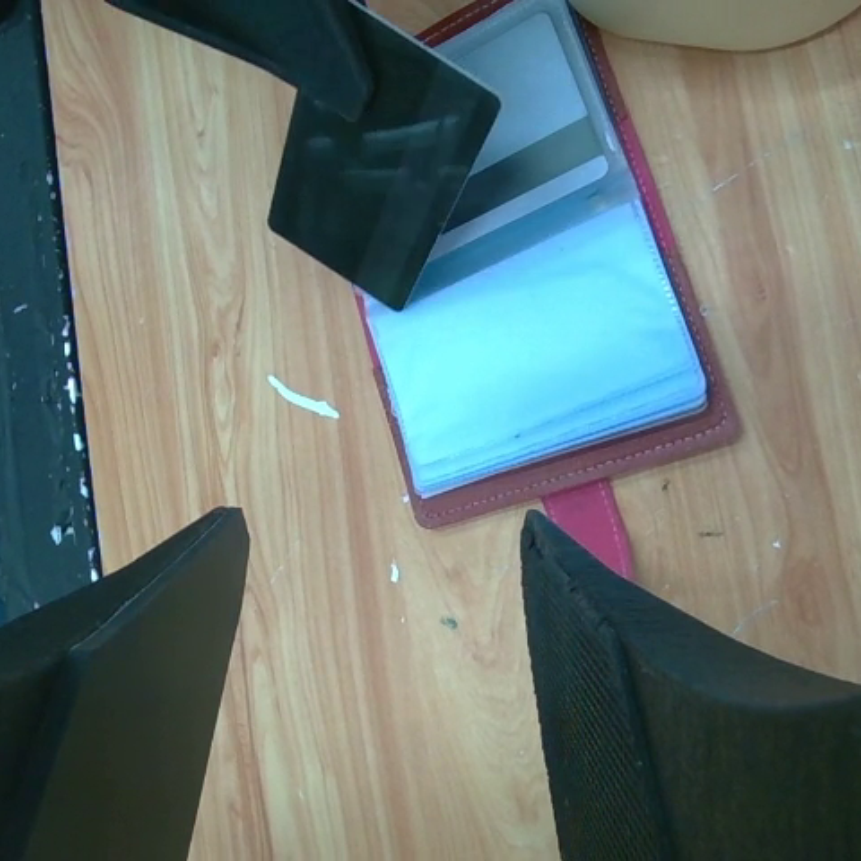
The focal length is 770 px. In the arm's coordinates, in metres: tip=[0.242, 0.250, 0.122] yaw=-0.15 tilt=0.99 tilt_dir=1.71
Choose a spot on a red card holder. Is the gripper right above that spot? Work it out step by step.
Red card holder: at (695, 434)
Going straight down, the gripper lands at: (521, 507)
Offset right in the image ≈ 0.052 m
Offset up in the image ≈ 0.022 m
Image right, in the arm's axes = (cos(yaw), sin(yaw)) = (cos(-0.15), sin(-0.15)) = (0.989, -0.149)
Image up, in the arm's axes = (-sin(yaw), cos(yaw)) = (0.149, 0.989)
Move = offset right × image right + offset up × image up = 0.052 × (0.989, -0.149) + 0.022 × (0.149, 0.989) = (0.055, 0.014) m
Goal = tip + move = (0.242, 0.250) + (0.055, 0.014) = (0.297, 0.264) m
Distance to move = √(0.055² + 0.014²) = 0.057 m
Lined up (within 0.02 m)? 0.057 ≥ 0.02, so no
